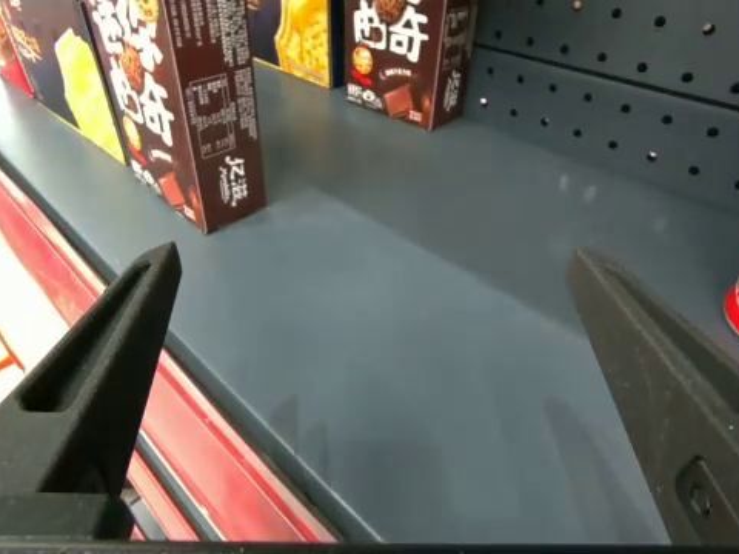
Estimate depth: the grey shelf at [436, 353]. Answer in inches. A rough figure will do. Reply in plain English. Along the camera's viewing axis, the grey shelf at [436, 353] is 9 inches out.
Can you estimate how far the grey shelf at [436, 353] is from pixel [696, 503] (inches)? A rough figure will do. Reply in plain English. Measured in 3D, the distance from pixel [696, 503] to the grey shelf at [436, 353] is 6 inches.
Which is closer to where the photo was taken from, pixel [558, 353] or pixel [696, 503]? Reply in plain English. Between pixel [558, 353] and pixel [696, 503], the lens is nearest to pixel [696, 503].
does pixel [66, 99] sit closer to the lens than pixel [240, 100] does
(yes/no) no
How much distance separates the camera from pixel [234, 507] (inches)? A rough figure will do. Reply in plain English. From the lens, pixel [234, 507] is about 8 inches away.
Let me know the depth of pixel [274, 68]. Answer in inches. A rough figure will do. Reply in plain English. Relative to the camera, pixel [274, 68] sits at a depth of 20 inches.
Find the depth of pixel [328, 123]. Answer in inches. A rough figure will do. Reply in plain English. The z-distance from the camera to pixel [328, 123] is 16 inches.
